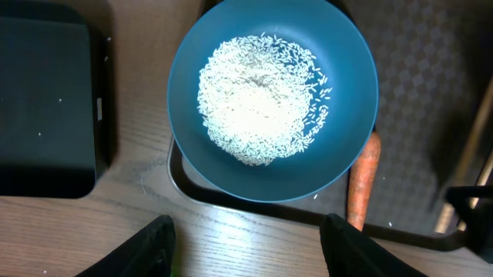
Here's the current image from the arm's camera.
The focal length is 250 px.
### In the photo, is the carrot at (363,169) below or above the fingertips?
The carrot at (363,169) appears above the fingertips in the photo.

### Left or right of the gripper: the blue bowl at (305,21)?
I'm going with right.

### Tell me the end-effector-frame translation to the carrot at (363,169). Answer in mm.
The TCP reaches the carrot at (363,169) after a tool-frame translation of 131 millimetres to the right, 83 millimetres down and 168 millimetres forward.

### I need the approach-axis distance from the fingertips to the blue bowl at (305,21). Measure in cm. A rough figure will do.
Approximately 21 centimetres.

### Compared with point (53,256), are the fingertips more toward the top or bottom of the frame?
The fingertips are nearer the top of the frame than point (53,256).

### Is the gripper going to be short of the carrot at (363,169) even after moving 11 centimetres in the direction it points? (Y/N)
Y.

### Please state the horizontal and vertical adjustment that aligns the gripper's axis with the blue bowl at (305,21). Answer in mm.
The gripper should go 58 millimetres to the right and 68 millimetres up.

